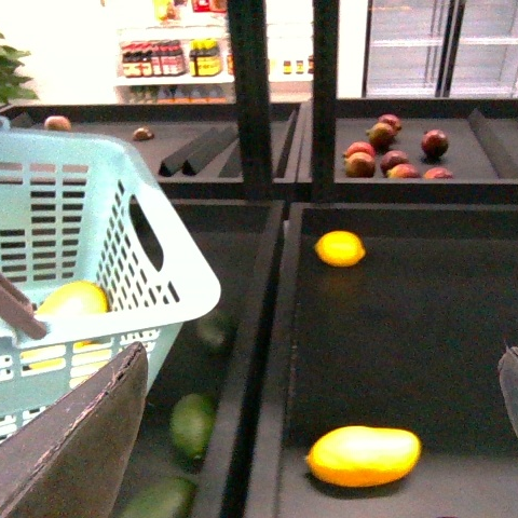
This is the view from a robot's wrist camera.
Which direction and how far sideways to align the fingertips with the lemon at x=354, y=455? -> Right by 5.9 cm.
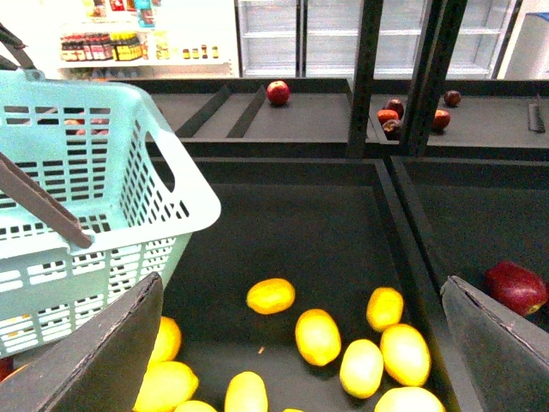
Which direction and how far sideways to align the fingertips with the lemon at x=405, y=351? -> Right by 17.0 cm.
